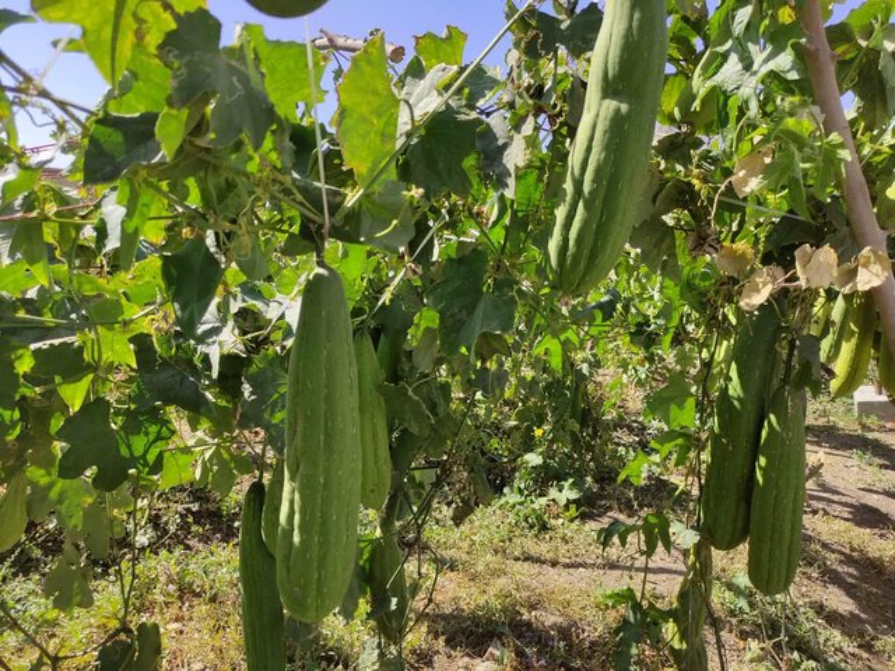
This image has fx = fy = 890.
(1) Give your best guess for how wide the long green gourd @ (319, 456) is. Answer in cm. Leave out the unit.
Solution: 6.8
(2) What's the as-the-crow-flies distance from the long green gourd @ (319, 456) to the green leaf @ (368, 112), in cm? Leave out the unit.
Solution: 34.3
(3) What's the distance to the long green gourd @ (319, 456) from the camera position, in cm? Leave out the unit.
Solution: 82.6
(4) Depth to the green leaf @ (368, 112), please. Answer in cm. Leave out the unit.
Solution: 89.2
